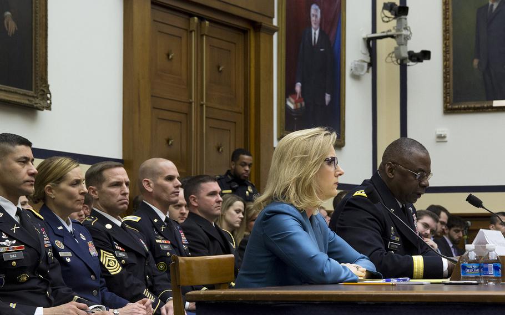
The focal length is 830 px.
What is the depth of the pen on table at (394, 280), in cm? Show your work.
Edge pixels: (384, 281), (410, 279)
Physical size ≈ 9.1 cm
Size in pixels = sqrt((410 - 384)^2 + (281 - 279)^2) = 26 px
Distance = focal length * physical size / size in pixels = 830 * 9.1 / 26 = 290.5 cm
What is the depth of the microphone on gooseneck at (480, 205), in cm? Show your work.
Edge pixels: (467, 196), (504, 221)
Physical size ≈ 22.0 cm
Size in pixels = sqrt((504 - 467)^2 + (221 - 196)^2) = 45 px
Distance = focal length * physical size / size in pixels = 830 * 22.0 / 45 = 405.8 cm
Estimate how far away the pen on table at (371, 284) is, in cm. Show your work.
Edge pixels: (339, 284), (395, 284)
Physical size ≈ 18.7 cm
Size in pixels = 395 - 339 = 56 px
Distance = focal length * physical size / size in pixels = 830 * 18.7 / 56 = 277.2 cm
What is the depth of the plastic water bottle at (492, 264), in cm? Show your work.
Edge pixels: (490, 244), (491, 284)
Physical size ≈ 14.6 cm
Size in pixels = sqrt((491 - 490)^2 + (284 - 244)^2) = 40 px
Distance = focal length * physical size / size in pixels = 830 * 14.6 / 40 = 302.9 cm
